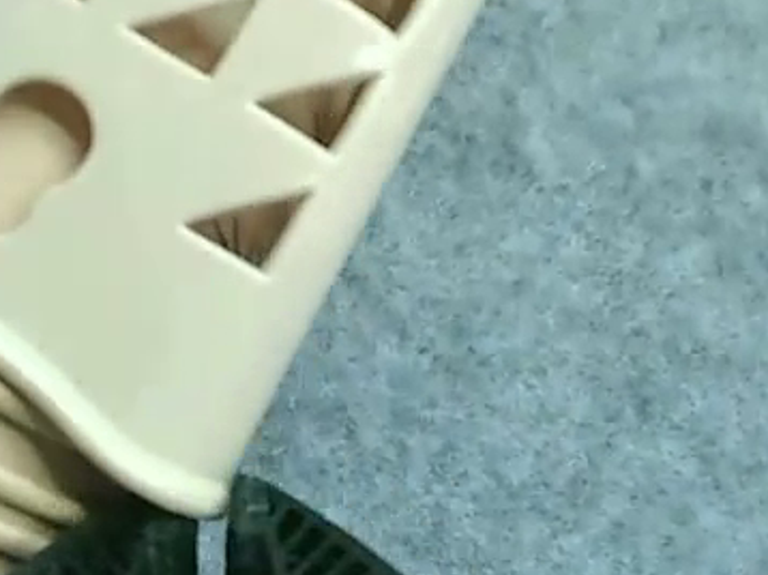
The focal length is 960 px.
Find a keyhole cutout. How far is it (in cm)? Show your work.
Position in the image: (37, 131)
Opposite edges: (13, 228), (51, 85)
Size in the image = sqrt((51 - 13)^2 + (228 - 85)^2) = 148 px
True size ≈ 1.8 cm
Distance from the camera = focal length * true size / size in the image = 960 * 1.8 / 148 = 11.7 cm
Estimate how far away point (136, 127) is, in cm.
11.8
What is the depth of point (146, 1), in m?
0.118
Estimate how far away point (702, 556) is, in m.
0.216
